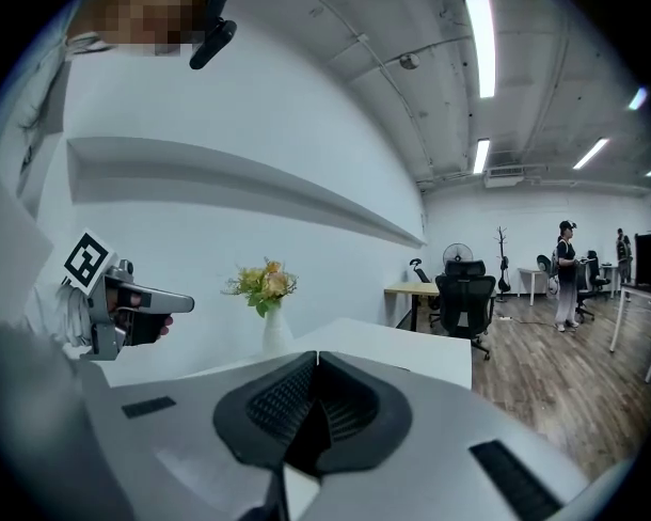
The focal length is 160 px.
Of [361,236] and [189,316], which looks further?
[361,236]

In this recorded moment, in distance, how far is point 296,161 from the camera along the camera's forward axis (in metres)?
0.70

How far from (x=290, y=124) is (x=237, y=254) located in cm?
70.2

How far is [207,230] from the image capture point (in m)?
0.54

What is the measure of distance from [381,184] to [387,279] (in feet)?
3.49

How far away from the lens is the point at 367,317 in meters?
1.43

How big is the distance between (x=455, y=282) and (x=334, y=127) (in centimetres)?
150.3

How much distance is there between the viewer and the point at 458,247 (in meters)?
3.15

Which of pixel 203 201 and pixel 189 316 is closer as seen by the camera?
pixel 189 316

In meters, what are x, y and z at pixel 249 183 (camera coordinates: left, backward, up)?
(0.353, -0.673, 0.366)

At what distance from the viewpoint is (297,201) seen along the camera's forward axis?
88.8 cm

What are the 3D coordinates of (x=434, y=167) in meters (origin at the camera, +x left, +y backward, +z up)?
(-2.406, -2.918, 2.088)

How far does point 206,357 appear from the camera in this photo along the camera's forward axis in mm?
479

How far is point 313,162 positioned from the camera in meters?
0.79

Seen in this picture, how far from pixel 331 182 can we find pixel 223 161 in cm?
57.7

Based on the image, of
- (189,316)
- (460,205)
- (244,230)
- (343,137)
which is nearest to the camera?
(189,316)

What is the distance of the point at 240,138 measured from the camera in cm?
49.4

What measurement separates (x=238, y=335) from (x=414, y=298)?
1.86 metres

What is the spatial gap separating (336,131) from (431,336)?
1.33 metres

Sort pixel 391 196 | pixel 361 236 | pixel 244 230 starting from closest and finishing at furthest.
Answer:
pixel 244 230
pixel 361 236
pixel 391 196

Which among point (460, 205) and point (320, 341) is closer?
point (320, 341)

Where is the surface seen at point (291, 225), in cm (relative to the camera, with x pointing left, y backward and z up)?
(18.0, -84.9, 18.8)

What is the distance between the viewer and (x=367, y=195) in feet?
4.06
